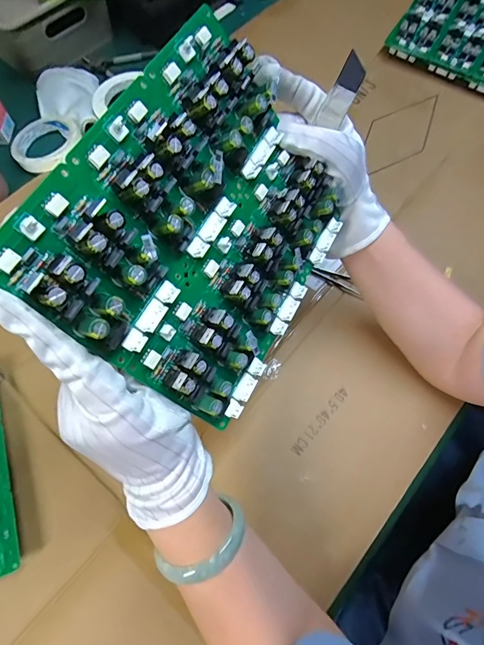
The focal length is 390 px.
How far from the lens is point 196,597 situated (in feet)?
0.911

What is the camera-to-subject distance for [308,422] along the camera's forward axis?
421mm

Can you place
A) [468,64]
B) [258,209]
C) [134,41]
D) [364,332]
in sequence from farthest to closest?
1. [134,41]
2. [468,64]
3. [364,332]
4. [258,209]

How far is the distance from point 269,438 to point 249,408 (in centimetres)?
3.9

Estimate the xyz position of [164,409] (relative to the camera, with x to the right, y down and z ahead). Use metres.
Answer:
(-0.047, 0.054, 0.243)

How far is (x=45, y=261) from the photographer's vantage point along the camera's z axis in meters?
0.199

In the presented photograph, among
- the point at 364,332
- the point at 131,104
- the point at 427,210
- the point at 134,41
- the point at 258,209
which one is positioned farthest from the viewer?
the point at 134,41

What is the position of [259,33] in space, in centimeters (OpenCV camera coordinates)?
(3.6, -54.0, 75.0)

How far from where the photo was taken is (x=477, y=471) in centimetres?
32.9

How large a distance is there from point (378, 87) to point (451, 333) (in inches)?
18.86

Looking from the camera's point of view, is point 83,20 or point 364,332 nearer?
point 364,332

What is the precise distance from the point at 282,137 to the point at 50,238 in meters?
0.174

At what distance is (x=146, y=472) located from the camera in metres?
0.242

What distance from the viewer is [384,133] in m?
0.585

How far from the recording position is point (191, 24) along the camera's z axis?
0.776 feet

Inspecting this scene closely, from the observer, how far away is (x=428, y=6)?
0.631 metres

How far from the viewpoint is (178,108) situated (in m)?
0.240

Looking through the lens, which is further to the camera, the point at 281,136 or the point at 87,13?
the point at 87,13

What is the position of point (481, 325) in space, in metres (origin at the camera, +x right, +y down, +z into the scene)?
(0.233, 0.004, 0.365)

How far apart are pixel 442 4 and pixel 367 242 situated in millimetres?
568

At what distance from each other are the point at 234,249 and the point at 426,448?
0.989ft

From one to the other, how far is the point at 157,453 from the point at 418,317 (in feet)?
0.927

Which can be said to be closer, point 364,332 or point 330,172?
point 330,172
